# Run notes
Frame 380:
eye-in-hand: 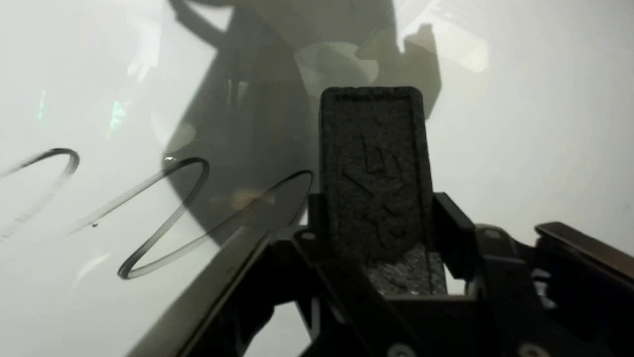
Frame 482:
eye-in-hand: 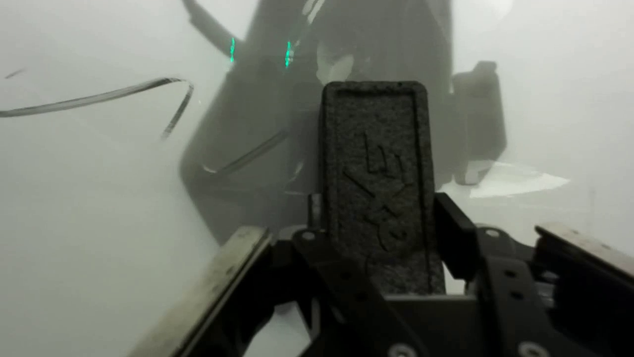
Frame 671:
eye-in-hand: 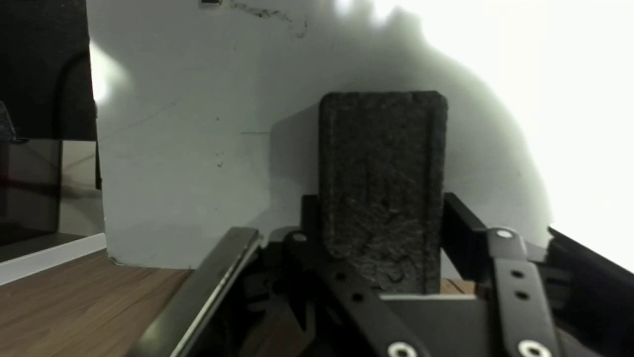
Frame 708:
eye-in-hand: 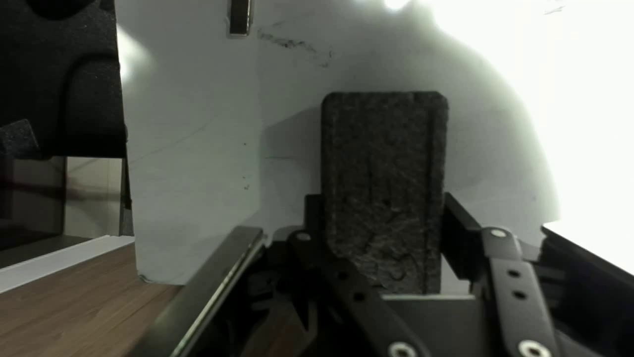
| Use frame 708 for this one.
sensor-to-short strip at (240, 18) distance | 0.188 m |
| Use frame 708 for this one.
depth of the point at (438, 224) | 0.149 m |
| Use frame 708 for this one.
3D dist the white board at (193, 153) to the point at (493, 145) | 0.154 m |
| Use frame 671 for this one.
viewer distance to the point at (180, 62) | 0.187 m |
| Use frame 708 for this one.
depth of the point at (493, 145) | 0.174 m |
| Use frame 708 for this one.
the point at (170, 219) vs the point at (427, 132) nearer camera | The point at (427, 132) |
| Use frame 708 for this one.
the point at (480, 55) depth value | 0.172 m |
